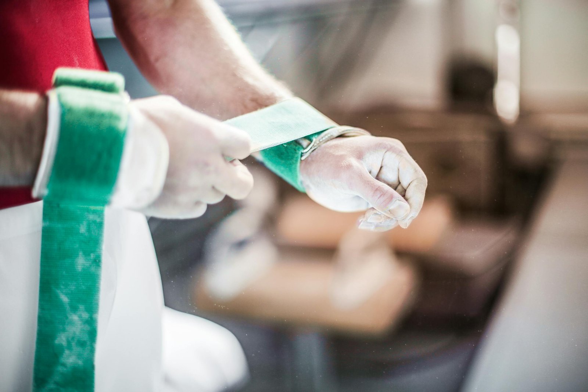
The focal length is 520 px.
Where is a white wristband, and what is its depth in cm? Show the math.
Pixel: (132, 159)
Edges: (44, 144), (166, 170)
Span in the image = sqrt((166 - 44)**2 + (170 - 144)**2) = 125 px
True span ~ 10.5 cm
Distance = focal length * true span / span in the image = 520 * 10.5 / 125 = 43.7 cm
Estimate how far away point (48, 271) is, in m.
0.483
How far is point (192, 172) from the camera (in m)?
0.467
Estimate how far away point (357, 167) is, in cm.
59.3
